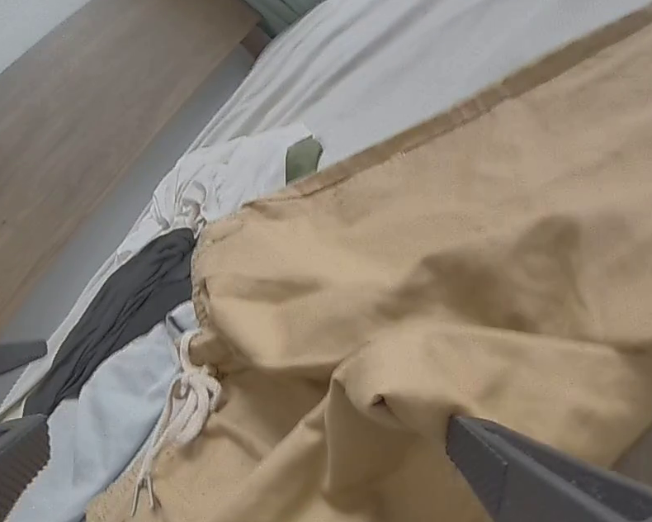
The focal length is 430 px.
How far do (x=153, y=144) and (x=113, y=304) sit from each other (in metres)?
0.683

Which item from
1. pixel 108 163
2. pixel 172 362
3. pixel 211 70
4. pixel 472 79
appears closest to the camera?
pixel 472 79

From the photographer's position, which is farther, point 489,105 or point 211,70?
point 211,70

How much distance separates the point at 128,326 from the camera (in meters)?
0.418

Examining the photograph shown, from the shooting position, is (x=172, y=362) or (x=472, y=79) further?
(x=172, y=362)

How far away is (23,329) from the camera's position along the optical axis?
771 millimetres

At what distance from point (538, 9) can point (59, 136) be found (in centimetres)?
95.1

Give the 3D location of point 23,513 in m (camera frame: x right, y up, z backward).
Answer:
(-0.266, -0.246, -0.305)

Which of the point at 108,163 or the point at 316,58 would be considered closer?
the point at 316,58

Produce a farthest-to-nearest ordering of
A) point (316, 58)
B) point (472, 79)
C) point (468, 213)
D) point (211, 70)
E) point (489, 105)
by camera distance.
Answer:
point (211, 70) → point (316, 58) → point (472, 79) → point (489, 105) → point (468, 213)

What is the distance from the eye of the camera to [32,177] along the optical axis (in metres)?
0.780

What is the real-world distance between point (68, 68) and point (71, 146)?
0.213 m

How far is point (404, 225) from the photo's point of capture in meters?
0.259

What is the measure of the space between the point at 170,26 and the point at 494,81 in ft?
3.518

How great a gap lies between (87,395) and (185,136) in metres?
0.851

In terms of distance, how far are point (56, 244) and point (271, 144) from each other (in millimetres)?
625

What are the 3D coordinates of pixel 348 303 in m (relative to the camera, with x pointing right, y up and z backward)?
(0.010, -0.018, -0.182)

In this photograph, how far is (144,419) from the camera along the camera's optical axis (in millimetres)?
332

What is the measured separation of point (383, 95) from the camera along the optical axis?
16.13 inches

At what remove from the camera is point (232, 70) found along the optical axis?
3.964ft

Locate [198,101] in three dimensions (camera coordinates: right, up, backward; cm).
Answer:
(-35.5, 45.2, -111.3)

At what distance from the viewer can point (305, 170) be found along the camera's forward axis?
0.427 m

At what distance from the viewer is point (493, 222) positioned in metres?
0.211
